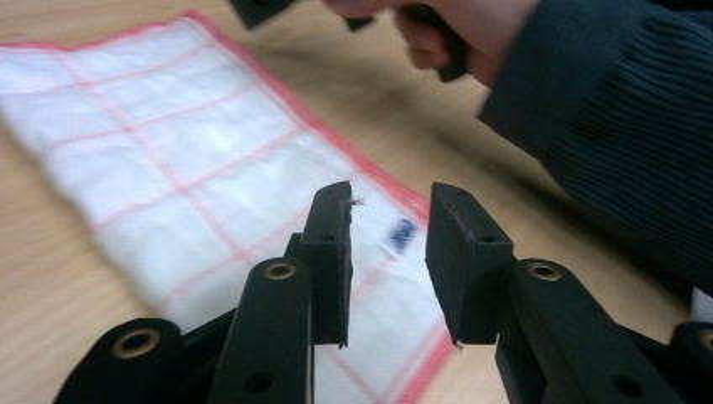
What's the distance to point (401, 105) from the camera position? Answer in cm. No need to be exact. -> About 28 cm.
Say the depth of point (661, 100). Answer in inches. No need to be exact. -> About 7 in.
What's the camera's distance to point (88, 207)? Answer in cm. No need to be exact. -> About 16 cm.
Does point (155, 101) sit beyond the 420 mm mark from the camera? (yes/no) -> No.
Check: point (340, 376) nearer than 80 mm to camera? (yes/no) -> No.
